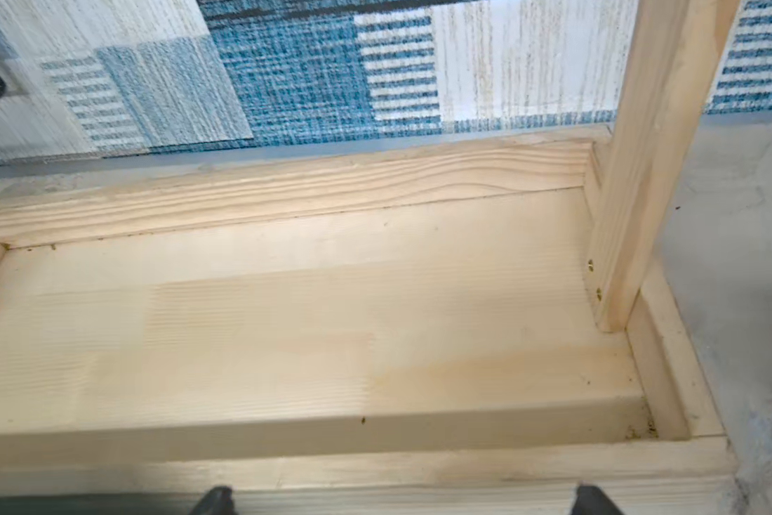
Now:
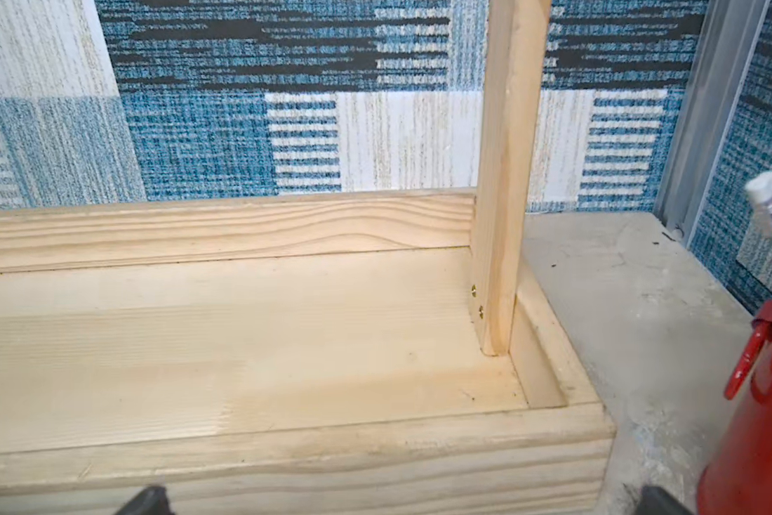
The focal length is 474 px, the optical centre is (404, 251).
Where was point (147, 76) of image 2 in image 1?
[232, 11]
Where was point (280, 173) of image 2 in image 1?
[375, 97]
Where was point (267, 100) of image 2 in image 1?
[357, 22]
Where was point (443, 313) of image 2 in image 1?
[557, 276]
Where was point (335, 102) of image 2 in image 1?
[430, 17]
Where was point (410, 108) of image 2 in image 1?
[516, 15]
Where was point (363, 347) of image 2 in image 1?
[480, 319]
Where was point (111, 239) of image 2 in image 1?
[235, 202]
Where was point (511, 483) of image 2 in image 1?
[628, 493]
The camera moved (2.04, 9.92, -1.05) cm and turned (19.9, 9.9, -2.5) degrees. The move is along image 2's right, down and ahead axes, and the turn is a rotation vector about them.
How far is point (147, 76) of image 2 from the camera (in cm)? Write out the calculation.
Same point in image 1: (232, 11)
Lens distortion: small, but non-square pixels can throw off triangulation
Depth ≈ 45.8 cm
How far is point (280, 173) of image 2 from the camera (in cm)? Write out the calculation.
Same point in image 1: (375, 97)
Lens distortion: small, but non-square pixels can throw off triangulation
Depth ≈ 50.4 cm
